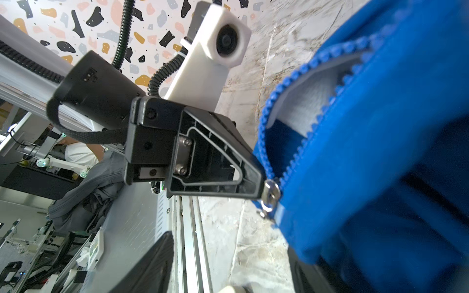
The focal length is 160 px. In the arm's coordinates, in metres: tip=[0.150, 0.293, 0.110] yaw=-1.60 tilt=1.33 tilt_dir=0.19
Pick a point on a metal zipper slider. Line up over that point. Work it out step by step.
Metal zipper slider: pixel (270, 193)
Where the gripper would land: (299, 265)
Offset right in the picture ≈ 0.034 m, after correcting for the viewing angle (in raw pixels, the point is left of the landing spot)
Offset up in the picture ≈ 0.011 m
Picture right, in the arm's axes = (cos(yaw), sin(yaw)) = (cos(-1.60), sin(-1.60)) = (-0.029, -1.000)
Picture up, in the arm's axes = (-sin(yaw), cos(yaw)) = (1.000, -0.029)
Move = offset right * picture right + offset up * picture up = 0.034 * (-0.029, -1.000) + 0.011 * (1.000, -0.029) = (0.010, -0.034) m
New position = tip + move = (0.150, 0.293) + (0.010, -0.034) = (0.160, 0.259) m
Length of the move = sqrt(0.010^2 + (-0.034)^2) = 0.035 m
Lined up already (within 0.02 m)? 0.035 >= 0.02, so no
